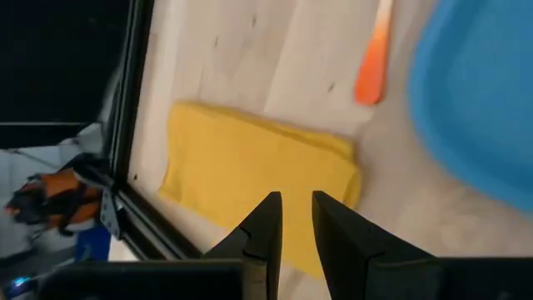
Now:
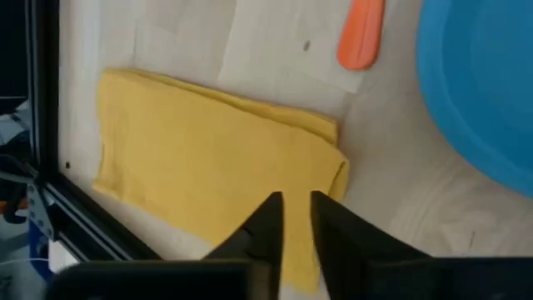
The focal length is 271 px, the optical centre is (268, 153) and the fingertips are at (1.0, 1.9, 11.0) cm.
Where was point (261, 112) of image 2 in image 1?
[295, 136]
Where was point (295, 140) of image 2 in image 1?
[320, 157]
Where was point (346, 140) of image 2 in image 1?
[361, 158]
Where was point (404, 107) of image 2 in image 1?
[405, 133]
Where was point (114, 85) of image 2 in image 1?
[183, 114]
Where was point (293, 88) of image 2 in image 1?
[320, 118]
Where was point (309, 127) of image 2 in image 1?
[331, 148]
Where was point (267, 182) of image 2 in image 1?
[297, 190]
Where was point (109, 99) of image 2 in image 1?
[177, 124]
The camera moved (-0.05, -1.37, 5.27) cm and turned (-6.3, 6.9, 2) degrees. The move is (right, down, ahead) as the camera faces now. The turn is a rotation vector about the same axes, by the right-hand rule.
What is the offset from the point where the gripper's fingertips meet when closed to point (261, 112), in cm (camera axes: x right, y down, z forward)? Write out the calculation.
In image 1: (295, 136)
Lens distortion: small
Corrected for the turn = (295, 136) rotated by (6.3, -6.9, -2) degrees = (261, 106)
Shift in y = 106 - 112 = -6 px, too small to triangulate
Depth: about 17.7 cm
Right of the camera = (x - centre x) * depth / focal length = (261 - 268) * 17.7 / 271 = -0.5 cm
Down from the camera = (y - centre y) * depth / focal length = (112 - 153) * 17.7 / 271 = -2.7 cm
Offset = (right, down, depth) - fingertips = (-0.5, -2.7, 17.7) - (1.0, 1.9, 11.0) = (-1.5, -4.6, 6.7) cm
If I closed now, would that point be between the fingertips? no
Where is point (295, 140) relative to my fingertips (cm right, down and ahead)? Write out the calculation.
In image 1: (320, 157)
Lens distortion: small
Corrected for the turn = (320, 157) rotated by (6.3, -6.9, -2) degrees = (286, 126)
Shift in y = 126 - 140 = -14 px
Pixels from centre = 126 - 153 = -27 px
Depth = (focal length * move down - pixels from centre * move ahead) / shift = (271 * (-1.37) - (-27) * 5.27) / (-14) = (-371.27 - (-142.29)) / (-14) = -228.98 / (-14) = 16.4 cm
Right of the camera = (x - centre x) * depth / focal length = (295 - 268) * 16.4 / 271 = 1.6 cm
Down from the camera = (y - centre y) * depth / focal length = (140 - 153) * 16.4 / 271 = -0.8 cm
Offset = (right, down, depth) - fingertips = (1.6, -0.8, 16.4) - (1.0, 1.9, 11.0) = (0.6, -2.7, 5.4) cm
If I closed now, would that point be between the fingertips? no
